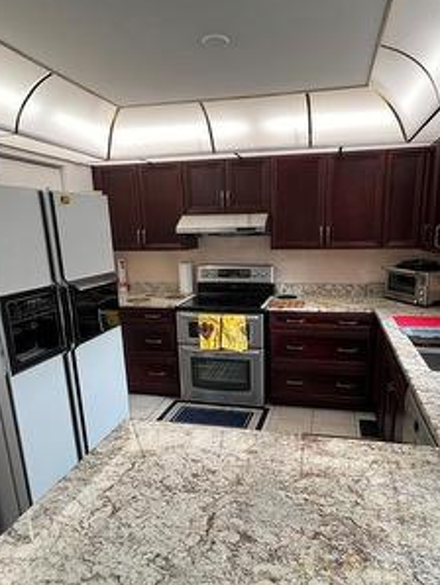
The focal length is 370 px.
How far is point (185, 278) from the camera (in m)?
3.905
